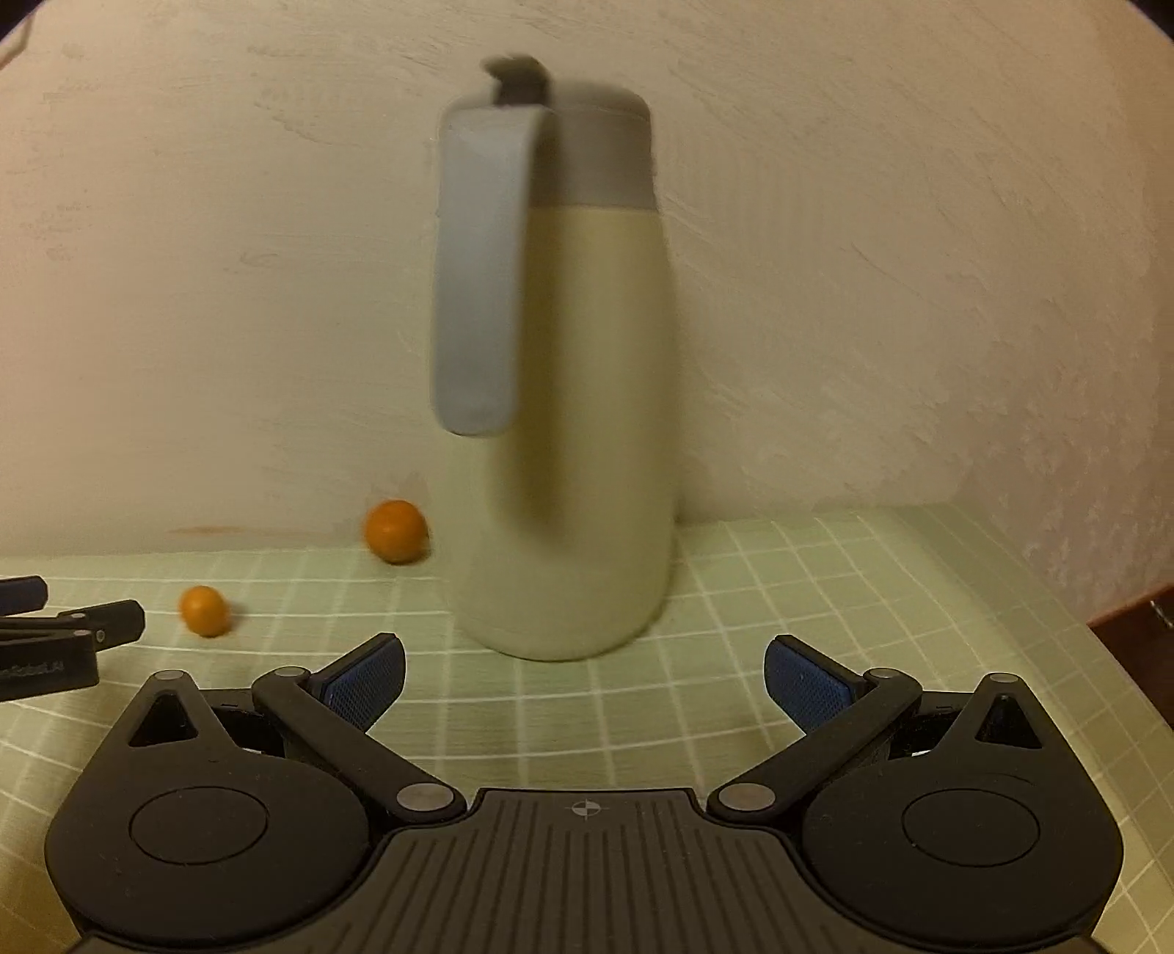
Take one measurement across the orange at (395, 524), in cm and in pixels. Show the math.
Real span ≈ 4.2 cm
Edge pixels: (395, 500), (395, 563)
Span in pixels = 563 - 500 = 63 px
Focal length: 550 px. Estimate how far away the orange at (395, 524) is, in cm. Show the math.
Depth = focal length * real span / span in pixels = 550 * 4.2 / 63 = 36.7 cm
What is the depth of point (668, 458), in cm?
25.1
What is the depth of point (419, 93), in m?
0.251
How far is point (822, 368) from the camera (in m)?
0.366
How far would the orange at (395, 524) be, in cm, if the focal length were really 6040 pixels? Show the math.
Depth = focal length * real span / span in pixels = 6040 * 4.2 / 63 = 402.7 cm
